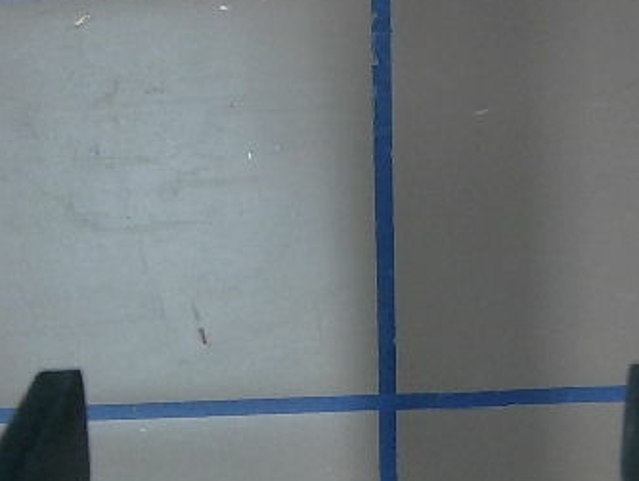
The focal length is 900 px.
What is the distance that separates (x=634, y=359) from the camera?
0.51 metres

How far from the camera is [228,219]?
0.48m

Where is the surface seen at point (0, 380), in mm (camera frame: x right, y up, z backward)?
(-180, -79, -507)

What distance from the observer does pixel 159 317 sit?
0.50 metres

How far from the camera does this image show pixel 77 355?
0.50 meters

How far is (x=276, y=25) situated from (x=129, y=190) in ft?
0.39

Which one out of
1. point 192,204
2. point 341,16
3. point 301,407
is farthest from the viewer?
point 301,407

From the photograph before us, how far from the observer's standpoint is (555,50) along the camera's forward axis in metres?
0.45

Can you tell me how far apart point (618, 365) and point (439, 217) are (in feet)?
0.44

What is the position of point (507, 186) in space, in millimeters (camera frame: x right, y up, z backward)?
(99, 29, -476)

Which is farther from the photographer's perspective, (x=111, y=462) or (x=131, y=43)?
(x=111, y=462)

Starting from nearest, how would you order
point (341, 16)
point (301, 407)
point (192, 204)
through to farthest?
point (341, 16) < point (192, 204) < point (301, 407)

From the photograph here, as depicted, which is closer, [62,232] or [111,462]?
[62,232]

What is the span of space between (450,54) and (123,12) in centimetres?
16.7

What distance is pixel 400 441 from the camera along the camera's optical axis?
1.720ft

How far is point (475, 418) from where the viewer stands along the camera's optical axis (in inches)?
20.49

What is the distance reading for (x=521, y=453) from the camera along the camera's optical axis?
529mm

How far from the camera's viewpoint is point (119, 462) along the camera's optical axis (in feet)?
1.73

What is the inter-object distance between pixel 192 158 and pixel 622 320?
252 mm

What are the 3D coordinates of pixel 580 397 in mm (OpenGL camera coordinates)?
(147, -88, -518)

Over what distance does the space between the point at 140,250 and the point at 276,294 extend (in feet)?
0.26

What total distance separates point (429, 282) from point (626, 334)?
0.11 metres

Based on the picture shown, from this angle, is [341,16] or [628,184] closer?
[341,16]
